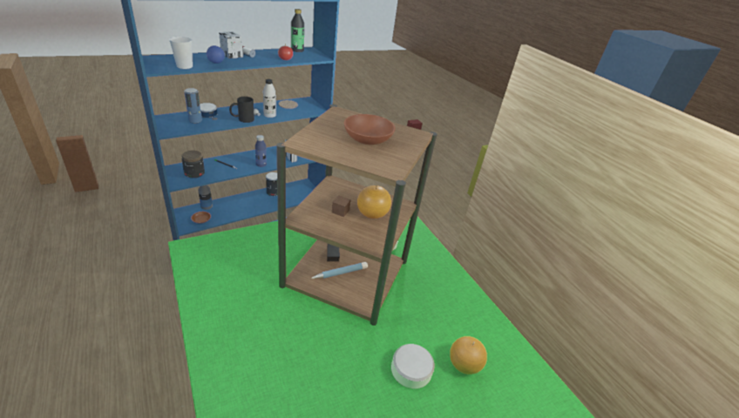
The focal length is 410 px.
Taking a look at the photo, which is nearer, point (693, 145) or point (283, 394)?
point (283, 394)

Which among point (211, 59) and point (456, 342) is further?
point (211, 59)

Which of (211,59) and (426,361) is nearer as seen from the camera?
(426,361)

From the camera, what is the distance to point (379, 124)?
85.3 cm

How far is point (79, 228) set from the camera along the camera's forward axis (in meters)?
2.20

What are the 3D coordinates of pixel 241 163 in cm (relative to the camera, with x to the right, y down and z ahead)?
(-61.1, -21.9, 197.2)

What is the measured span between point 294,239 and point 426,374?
51.5cm

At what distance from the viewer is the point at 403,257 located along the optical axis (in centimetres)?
109.9

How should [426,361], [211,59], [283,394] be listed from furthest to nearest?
[211,59] > [426,361] > [283,394]

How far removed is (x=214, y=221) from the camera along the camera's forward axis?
6.514 feet

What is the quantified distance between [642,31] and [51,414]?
2.88m

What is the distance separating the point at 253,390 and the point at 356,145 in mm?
509

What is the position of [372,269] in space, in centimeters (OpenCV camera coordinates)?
(0.8, 15.7, 106.5)

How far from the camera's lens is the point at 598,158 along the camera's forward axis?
1.07 metres

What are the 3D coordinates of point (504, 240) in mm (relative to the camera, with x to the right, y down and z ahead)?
(472, 112, 1445)

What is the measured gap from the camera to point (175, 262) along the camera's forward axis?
102.0 cm

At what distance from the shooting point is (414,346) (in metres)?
0.87

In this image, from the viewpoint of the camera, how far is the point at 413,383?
811 mm

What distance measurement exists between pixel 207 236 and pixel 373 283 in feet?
1.53

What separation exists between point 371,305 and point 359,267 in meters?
0.11

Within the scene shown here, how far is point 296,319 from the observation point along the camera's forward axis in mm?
928

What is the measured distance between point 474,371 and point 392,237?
0.33 metres

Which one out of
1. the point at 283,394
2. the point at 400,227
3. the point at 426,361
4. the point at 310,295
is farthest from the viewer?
the point at 310,295
